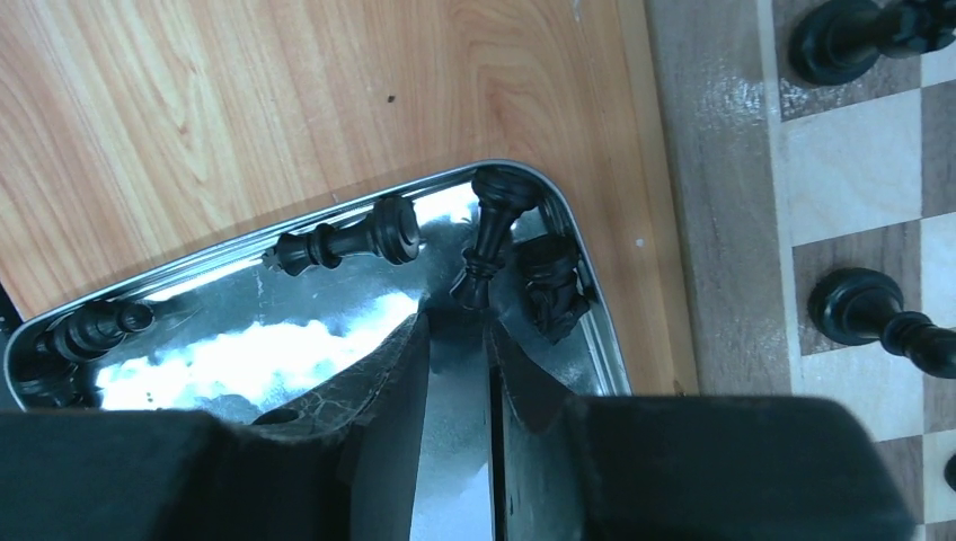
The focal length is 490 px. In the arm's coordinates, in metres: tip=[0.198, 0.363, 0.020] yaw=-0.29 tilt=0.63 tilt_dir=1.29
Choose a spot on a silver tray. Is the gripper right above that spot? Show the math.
Silver tray: at (260, 331)
Where the gripper would land: (454, 323)
Error right in the image ≈ -0.063 m
Error up in the image ≈ -0.003 m
Image right, in the arm's axes = (cos(yaw), sin(yaw)) = (cos(-0.29), sin(-0.29)) = (0.958, -0.286)
Image up, in the arm's axes = (-sin(yaw), cos(yaw)) = (0.286, 0.958)
Move = error right · image right + error up · image up = -0.063 · (0.958, -0.286) + (-0.003) · (0.286, 0.958) = (-0.061, 0.015) m
New position = tip + move = (0.198, 0.363) + (-0.061, 0.015) = (0.137, 0.378) m
Length of the move = √((-0.061)² + 0.015²) = 0.063 m
Lined up (within 0.02 m)? 0.063 ≥ 0.02, so no
